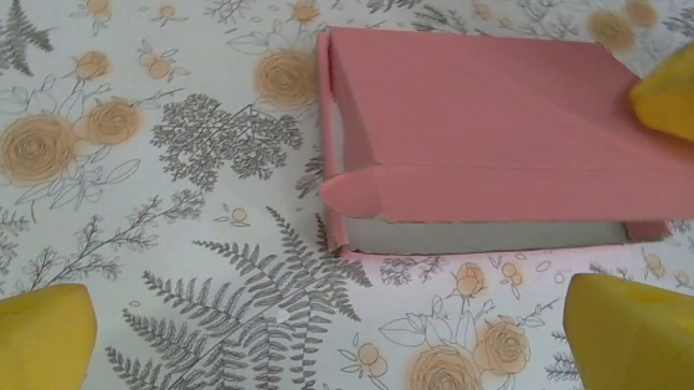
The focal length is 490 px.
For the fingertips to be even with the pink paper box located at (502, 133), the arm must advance 13.2 cm.
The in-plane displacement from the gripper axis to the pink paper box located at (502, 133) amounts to 8.4 cm to the right and 3.0 cm down.
